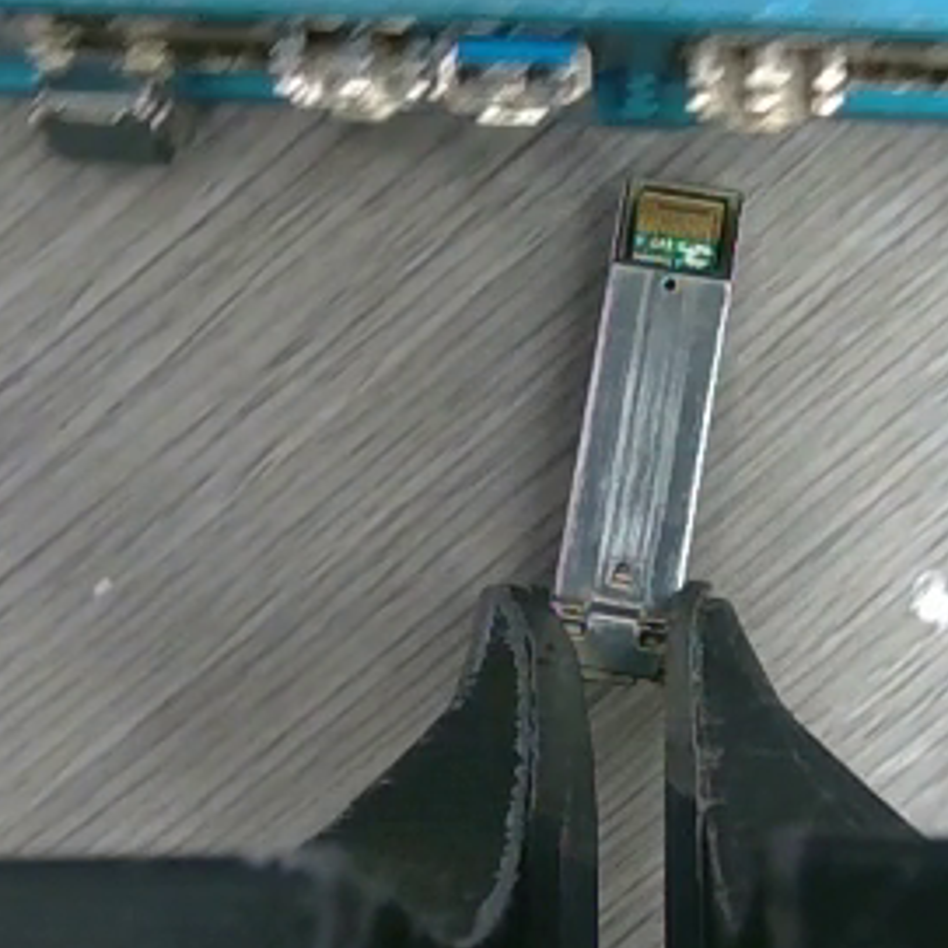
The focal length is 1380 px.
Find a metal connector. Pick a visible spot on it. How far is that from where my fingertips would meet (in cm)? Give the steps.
Where the fingertips would meet: pixel (626, 638), depth ≈ 14.9 cm
Metal connector: pixel (648, 400), depth ≈ 15.1 cm
Forward = object depth - fingertip depth = 15.1 - 14.9 = 0.2 cm
Right of the fingertips ≈ 0.2 cm
Down from the fingertips ≈ -2.6 cm
Distance = √(forward² + right² + down²) = √(0.2² + 0.2² + (-2.6)²) = 2.6 cm
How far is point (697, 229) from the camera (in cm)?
15.2
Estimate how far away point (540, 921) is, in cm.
6.4
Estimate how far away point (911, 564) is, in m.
0.160
